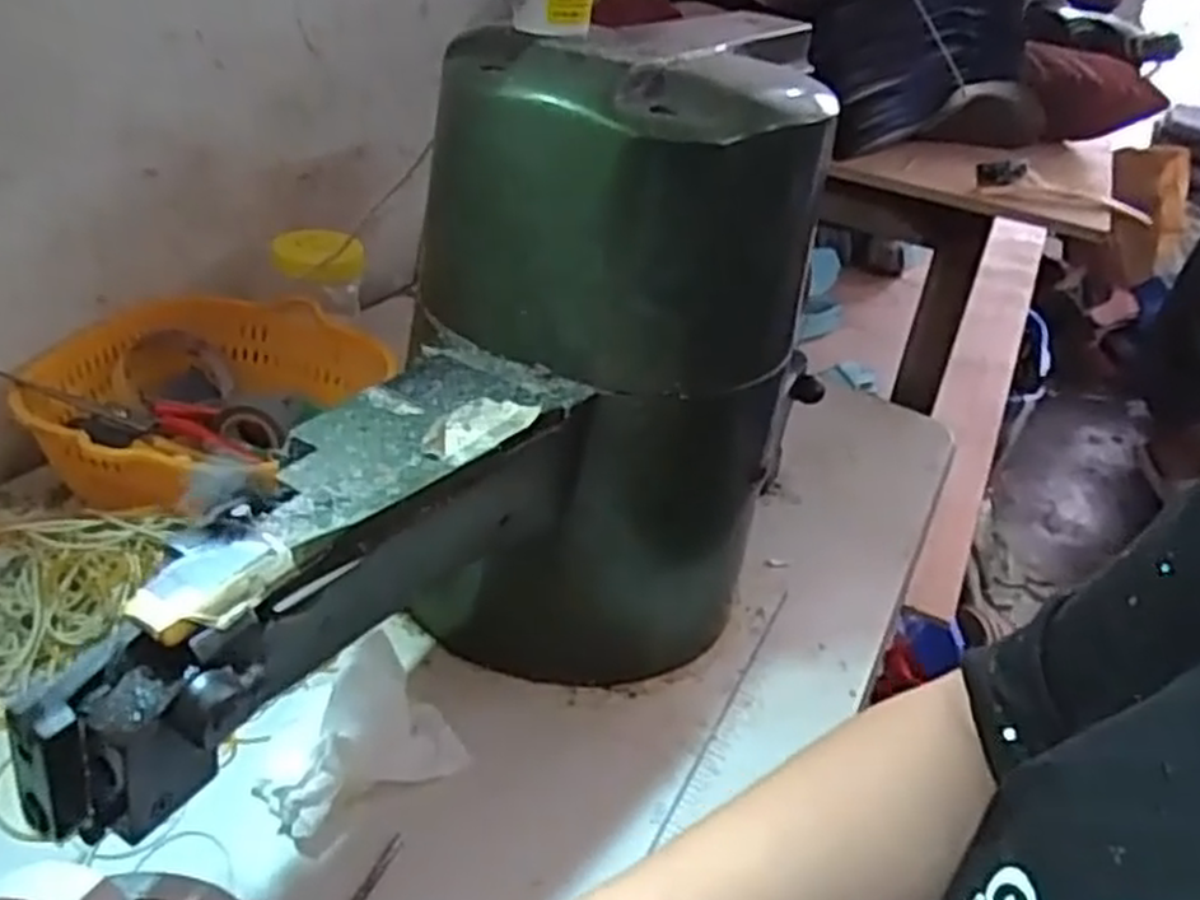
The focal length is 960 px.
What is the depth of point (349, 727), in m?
0.450
